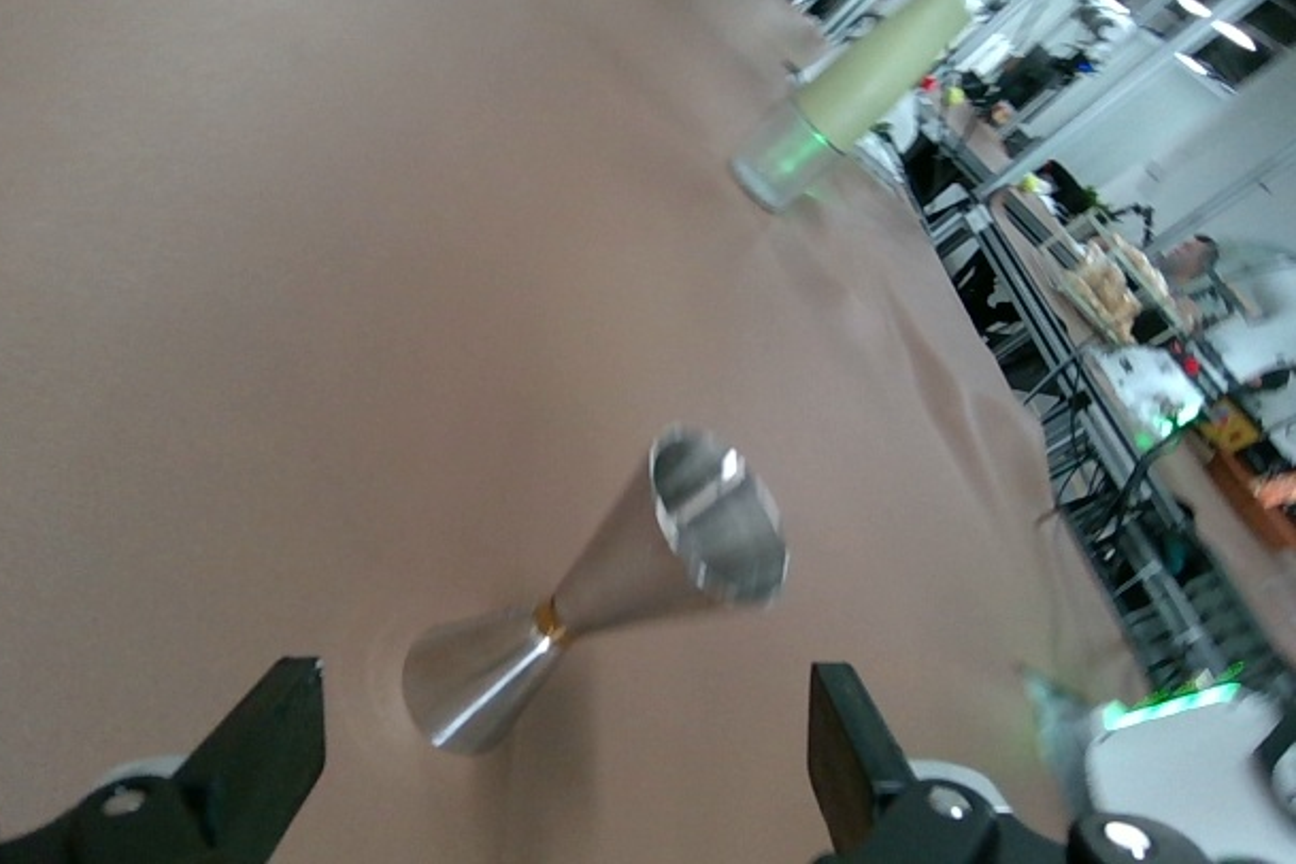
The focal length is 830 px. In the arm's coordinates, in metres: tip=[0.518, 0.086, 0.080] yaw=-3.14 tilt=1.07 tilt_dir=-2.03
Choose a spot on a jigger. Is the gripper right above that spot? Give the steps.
Jigger: pixel (696, 567)
Spot straight below the gripper: (355, 811)
Offset right in the image: about 0.027 m
Offset up in the image: about 0.031 m
Image right, in the arm's axes = (cos(yaw), sin(yaw)) = (cos(-3.14), sin(-3.14)) = (-1.000, -0.002)
Image up, in the arm's axes = (-sin(yaw), cos(yaw)) = (0.002, -1.000)
Move = offset right * image right + offset up * image up = 0.027 * (-1.000, -0.002) + 0.031 * (0.002, -1.000) = (-0.027, -0.031) m
Target = tip + move = (0.518, 0.086) + (-0.027, -0.031) = (0.491, 0.055) m
Distance to move = sqrt((-0.027)^2 + (-0.031)^2) = 0.041 m
Lined up (within 0.02 m)? 0.041 >= 0.02, so no
